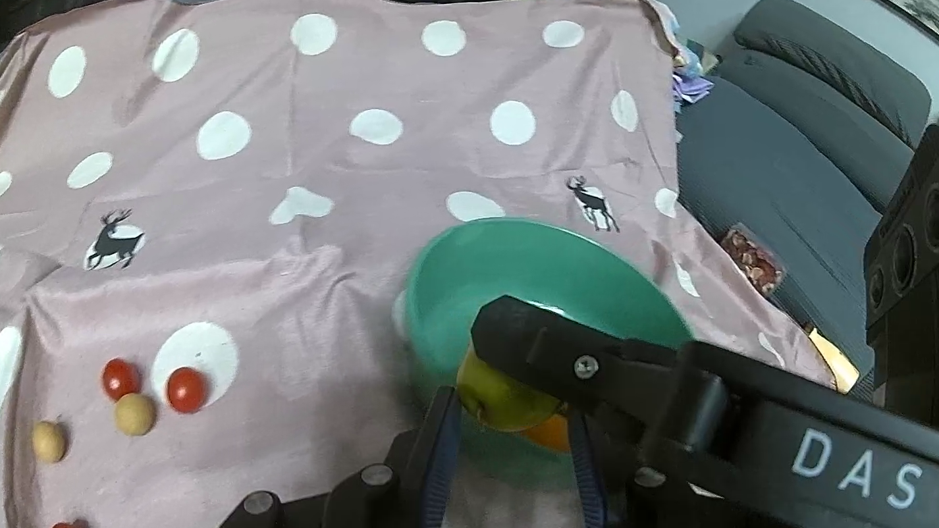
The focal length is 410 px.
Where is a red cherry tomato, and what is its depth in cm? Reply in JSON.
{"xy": [185, 389], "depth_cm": 16.9}
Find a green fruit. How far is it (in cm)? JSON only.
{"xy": [504, 403], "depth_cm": 11.0}
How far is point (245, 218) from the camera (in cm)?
29.8
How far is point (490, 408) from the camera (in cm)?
11.1
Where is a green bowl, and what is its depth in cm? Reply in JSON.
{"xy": [478, 261], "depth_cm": 30.5}
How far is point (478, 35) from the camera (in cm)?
52.7
